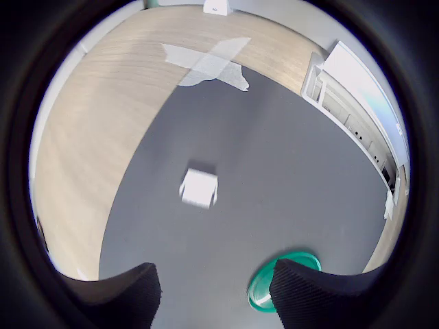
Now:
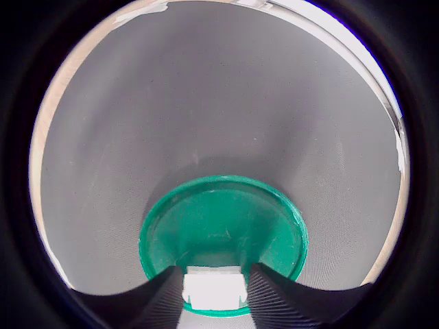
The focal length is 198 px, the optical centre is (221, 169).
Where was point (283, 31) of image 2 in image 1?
[333, 146]
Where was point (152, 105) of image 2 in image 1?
[260, 221]
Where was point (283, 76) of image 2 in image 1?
[325, 197]
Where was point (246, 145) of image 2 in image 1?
[302, 240]
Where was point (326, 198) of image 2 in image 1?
[329, 254]
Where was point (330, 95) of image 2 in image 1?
[345, 201]
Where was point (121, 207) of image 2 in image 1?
[237, 272]
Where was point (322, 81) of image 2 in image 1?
[344, 192]
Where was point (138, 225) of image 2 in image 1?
[246, 278]
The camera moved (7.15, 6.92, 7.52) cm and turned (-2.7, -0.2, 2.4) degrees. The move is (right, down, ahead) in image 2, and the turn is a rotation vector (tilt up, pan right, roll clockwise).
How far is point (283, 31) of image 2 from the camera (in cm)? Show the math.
Match in image 1: (333, 146)
Lens distortion: too large to triangulate
Estimated depth: about 9.5 cm
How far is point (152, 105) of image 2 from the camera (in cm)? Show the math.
Match in image 1: (260, 221)
Lens distortion: too large to triangulate
Estimated depth: about 9.0 cm
